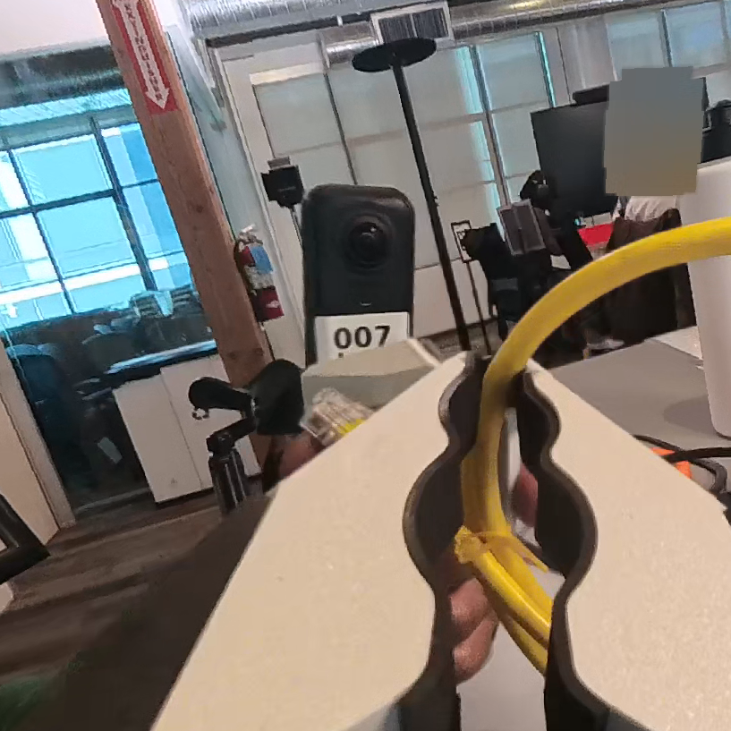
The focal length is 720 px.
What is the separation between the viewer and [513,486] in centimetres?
19.9

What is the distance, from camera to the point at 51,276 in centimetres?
529.8

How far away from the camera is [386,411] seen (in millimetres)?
116

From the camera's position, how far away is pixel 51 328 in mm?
5049

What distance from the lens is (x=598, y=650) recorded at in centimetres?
6.9
